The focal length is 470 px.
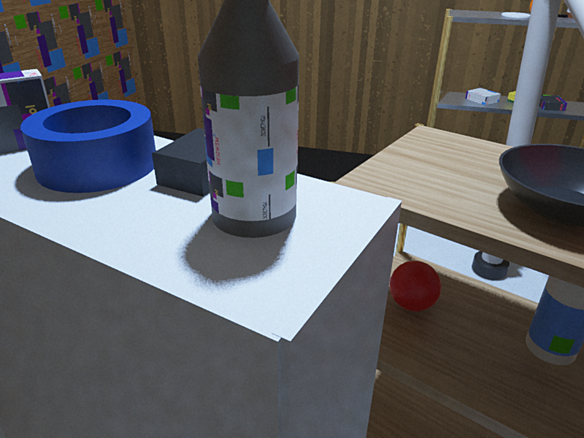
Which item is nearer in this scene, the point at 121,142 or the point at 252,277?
the point at 252,277

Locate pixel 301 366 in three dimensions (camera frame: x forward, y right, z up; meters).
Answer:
(0.294, 0.006, -0.092)

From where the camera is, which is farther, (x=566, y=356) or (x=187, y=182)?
(x=566, y=356)

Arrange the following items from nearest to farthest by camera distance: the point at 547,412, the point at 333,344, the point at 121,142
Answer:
the point at 333,344, the point at 121,142, the point at 547,412

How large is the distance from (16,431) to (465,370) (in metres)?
0.611

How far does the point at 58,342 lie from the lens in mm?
433

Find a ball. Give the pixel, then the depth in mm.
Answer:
(415, 285), 596 mm

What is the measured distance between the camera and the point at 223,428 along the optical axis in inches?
13.62

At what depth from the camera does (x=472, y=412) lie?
19.99 inches

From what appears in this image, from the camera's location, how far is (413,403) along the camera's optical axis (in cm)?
75.6

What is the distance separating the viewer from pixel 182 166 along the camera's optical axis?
401mm

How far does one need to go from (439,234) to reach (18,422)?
0.598 metres

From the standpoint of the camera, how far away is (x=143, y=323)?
336 millimetres

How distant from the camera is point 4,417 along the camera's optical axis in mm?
661

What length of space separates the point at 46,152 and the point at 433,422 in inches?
25.68

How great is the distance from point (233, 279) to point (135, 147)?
180mm

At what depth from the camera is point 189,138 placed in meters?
0.438

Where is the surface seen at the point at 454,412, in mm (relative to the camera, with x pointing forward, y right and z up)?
(743, 255, -303)
